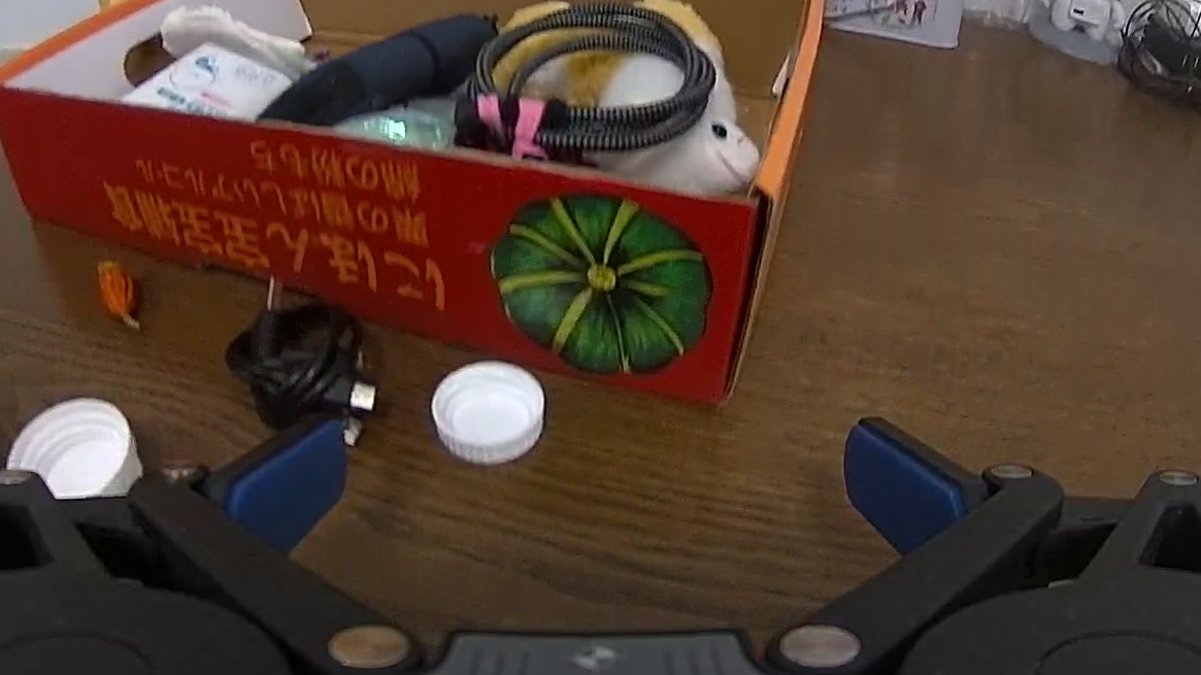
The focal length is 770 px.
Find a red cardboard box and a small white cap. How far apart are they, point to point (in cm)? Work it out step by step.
Red cardboard box: pixel (349, 207), depth ~ 21.1 cm
Small white cap: pixel (490, 413), depth ~ 20.0 cm
Offset across the image ~ 7.0 cm
Depth offset = 21.1 - 20.0 = 1.1 cm
Distance = sqrt(offset across the image**2 + depth offset**2) = sqrt(7.0**2 + 1.1**2) = 7.1 cm
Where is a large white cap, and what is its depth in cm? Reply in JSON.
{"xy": [76, 447], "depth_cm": 17.1}
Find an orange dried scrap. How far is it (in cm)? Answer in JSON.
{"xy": [117, 289], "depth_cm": 23.5}
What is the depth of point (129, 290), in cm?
23.8
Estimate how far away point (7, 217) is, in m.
0.290
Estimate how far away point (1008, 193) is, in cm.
32.4
